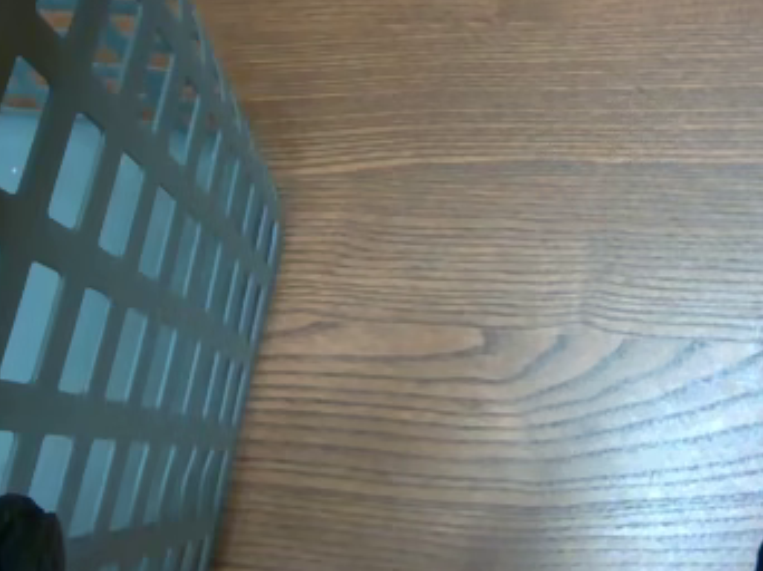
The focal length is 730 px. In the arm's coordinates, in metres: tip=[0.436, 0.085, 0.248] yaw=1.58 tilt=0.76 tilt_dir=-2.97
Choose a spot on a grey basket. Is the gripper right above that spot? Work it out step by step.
Grey basket: at (27, 226)
Going straight down, the gripper lands at: (473, 513)
Gap right in the image ≈ -0.077 m
Gap up in the image ≈ 0.058 m
Image right, in the arm's axes = (cos(yaw), sin(yaw)) = (cos(1.58), sin(1.58)) = (-0.009, 1.000)
Image up, in the arm's axes = (-sin(yaw), cos(yaw)) = (-1.000, -0.009)
Move = gap right × image right + gap up × image up = -0.077 × (-0.009, 1.000) + 0.058 × (-1.000, -0.009) = (-0.057, -0.078) m
New position = tip + move = (0.436, 0.085) + (-0.057, -0.078) = (0.379, 0.007) m
Length of the move = √((-0.057)² + (-0.078)²) = 0.097 m
Lined up (within 0.02 m)? 0.097 ≥ 0.02, so no
